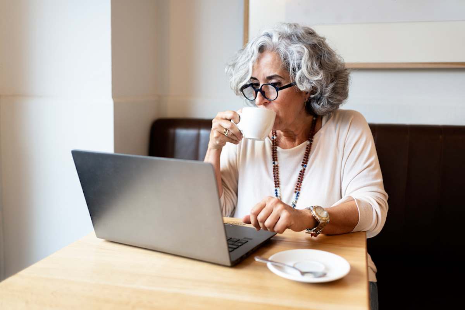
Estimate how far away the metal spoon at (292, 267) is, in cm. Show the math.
Edge pixels: (254, 259), (324, 276)
Real size across the view ~ 13.7 cm
Size in pixels = sqrt((324 - 254)**2 + (276 - 259)**2) = 72 px
Focal length ~ 460 px
Distance = focal length * real size / size in pixels = 460 * 13.7 / 72 = 87.5 cm
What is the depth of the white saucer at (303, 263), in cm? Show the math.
Edge pixels: (266, 265), (350, 265)
Real size across the view ~ 16.5 cm
Size in pixels = 350 - 266 = 84 px
Distance = focal length * real size / size in pixels = 460 * 16.5 / 84 = 90.4 cm
